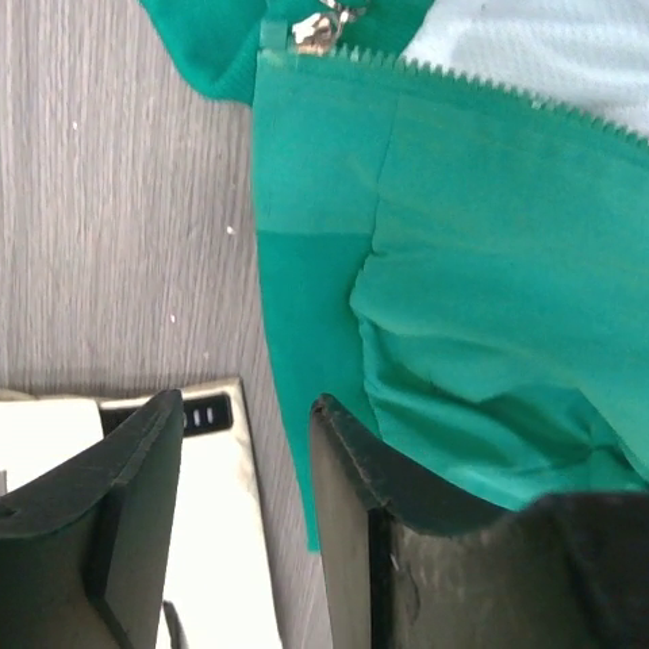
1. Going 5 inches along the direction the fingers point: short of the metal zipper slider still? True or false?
false
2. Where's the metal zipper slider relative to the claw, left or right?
right
